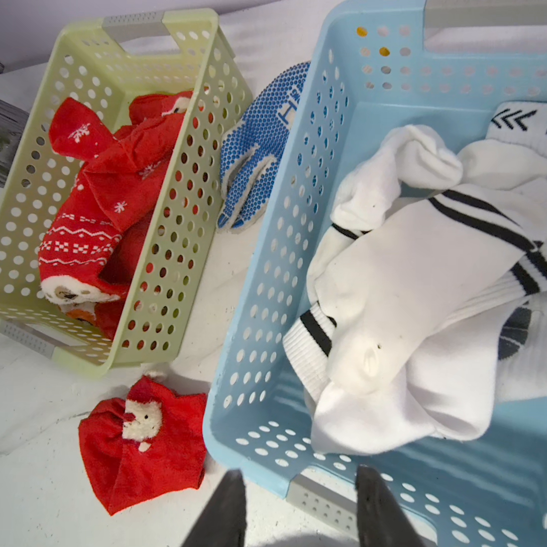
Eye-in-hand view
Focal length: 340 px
Q1. How much lateral travel brings the tool tip in line with the white sock @ (398, 281)?
(A) right 5.8 centimetres
(B) left 5.8 centimetres
A1. A

Q2. Measure how far the blue dotted glove is from the gripper's fingertips.
(A) 20.8 centimetres
(B) 30.2 centimetres
A2. B

Q3. How much do the fingers need to go left or right to get in line with the blue basket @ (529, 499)?
(A) right 14.8 centimetres
(B) left 14.8 centimetres
A3. A

Q4. Suppose you drive the end effector forward by 10 centimetres. Would you still come up short of the blue basket?
(A) Yes
(B) No
A4. B

Q5. Work out how far the white sock @ (398, 281) is from the camera's viewpoint.
(A) 19.9 centimetres
(B) 33.8 centimetres
(C) 6.9 centimetres
(D) 11.7 centimetres
A5. A

